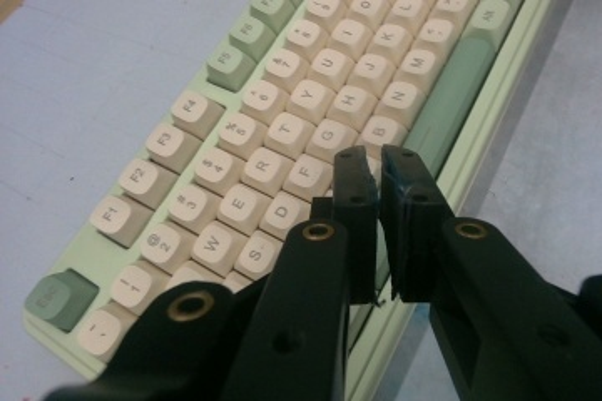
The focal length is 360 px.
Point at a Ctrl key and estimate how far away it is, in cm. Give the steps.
Location: (61, 298)
Edge pixels: (39, 283), (82, 311)
Size in the image = √((82 − 39)² + (311 − 283)²) = 51 px
True size ≈ 1.9 cm
Distance from the camera = focal length × true size / size in the image = 360 × 1.9 / 51 = 13.4 cm
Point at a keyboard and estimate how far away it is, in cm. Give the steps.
Location: (328, 76)
Edge pixels: (79, 231), (544, 17)
Size in the image = √((544 − 79)² + (231 − 17)²) = 512 px
True size ≈ 23.2 cm
Distance from the camera = focal length × true size / size in the image = 360 × 23.2 / 512 = 16.3 cm
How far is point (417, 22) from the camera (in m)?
0.169
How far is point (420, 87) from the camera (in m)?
0.158
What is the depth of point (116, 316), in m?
0.135
